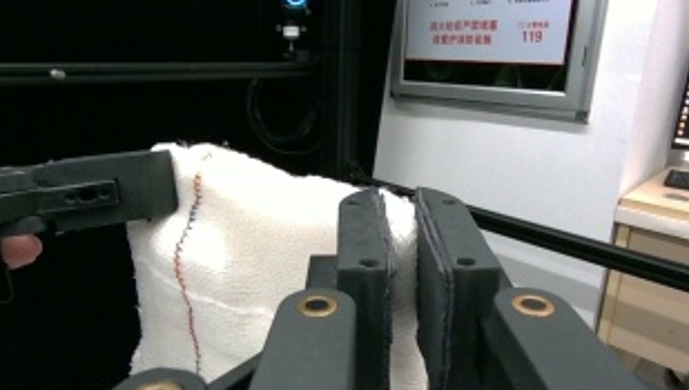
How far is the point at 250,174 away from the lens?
166 mm

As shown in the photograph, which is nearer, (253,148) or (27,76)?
(27,76)

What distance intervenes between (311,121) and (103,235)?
0.66 meters

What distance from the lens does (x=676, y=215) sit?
1.09m

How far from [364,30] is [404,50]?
0.702ft

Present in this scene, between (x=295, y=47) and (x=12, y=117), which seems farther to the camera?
(x=295, y=47)

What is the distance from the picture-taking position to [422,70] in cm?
148.5

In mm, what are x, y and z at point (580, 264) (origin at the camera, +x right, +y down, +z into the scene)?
(634, 186, 1278)

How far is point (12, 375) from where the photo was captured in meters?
1.26

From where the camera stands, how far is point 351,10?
1305 mm

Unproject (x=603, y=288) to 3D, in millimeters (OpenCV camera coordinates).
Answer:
(684, 248, 1258)

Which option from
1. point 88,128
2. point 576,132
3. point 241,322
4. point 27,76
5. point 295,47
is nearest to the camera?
point 241,322

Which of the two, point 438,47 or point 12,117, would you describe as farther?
point 438,47

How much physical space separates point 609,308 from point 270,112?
1.08 meters

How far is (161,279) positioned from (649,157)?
1444mm

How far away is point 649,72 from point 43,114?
1.37 metres

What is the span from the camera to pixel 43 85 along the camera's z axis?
1.02m

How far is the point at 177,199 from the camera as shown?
0.18 m

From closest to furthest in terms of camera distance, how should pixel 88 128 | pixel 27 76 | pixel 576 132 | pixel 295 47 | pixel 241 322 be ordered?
pixel 241 322 < pixel 27 76 < pixel 88 128 < pixel 576 132 < pixel 295 47

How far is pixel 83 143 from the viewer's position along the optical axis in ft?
3.64

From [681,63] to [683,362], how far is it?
797 mm

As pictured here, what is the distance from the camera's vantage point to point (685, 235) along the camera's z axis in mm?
1075

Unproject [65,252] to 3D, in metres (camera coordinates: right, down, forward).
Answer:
(-0.723, 0.151, 1.268)
